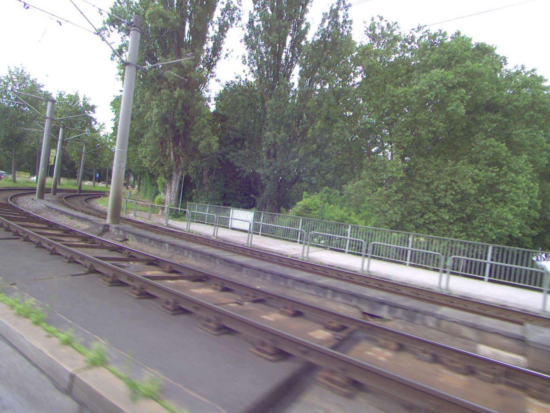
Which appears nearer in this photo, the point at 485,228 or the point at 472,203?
the point at 485,228

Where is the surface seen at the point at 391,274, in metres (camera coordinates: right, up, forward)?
(3.55, -1.99, 10.28)

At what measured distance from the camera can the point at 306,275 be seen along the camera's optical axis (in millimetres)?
6491

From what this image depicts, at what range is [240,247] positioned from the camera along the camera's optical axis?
37.0 ft

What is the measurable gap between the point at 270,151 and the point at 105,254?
20.8 metres

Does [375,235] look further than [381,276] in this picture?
Yes

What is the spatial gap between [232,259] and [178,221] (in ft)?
48.5

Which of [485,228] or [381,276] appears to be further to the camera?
[485,228]

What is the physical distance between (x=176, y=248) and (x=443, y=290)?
6.96 meters

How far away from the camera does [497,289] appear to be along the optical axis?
9615mm

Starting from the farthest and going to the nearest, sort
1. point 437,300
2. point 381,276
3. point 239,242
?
1. point 239,242
2. point 381,276
3. point 437,300

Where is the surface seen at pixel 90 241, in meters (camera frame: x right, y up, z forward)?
(-4.77, -0.87, 8.81)

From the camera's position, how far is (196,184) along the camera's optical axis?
3874 cm

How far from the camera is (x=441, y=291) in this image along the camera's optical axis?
8717mm

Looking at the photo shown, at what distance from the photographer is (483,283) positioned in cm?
1040

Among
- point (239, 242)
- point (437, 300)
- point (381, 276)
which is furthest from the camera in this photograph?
point (239, 242)

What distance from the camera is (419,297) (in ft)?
20.3

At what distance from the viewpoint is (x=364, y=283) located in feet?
27.0

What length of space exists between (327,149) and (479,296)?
22040mm

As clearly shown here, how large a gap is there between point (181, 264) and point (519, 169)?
28484 mm

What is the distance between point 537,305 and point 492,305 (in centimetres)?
240

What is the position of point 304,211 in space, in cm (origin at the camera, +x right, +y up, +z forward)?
(148, -23, 1692)

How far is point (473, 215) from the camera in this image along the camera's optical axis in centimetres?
2804
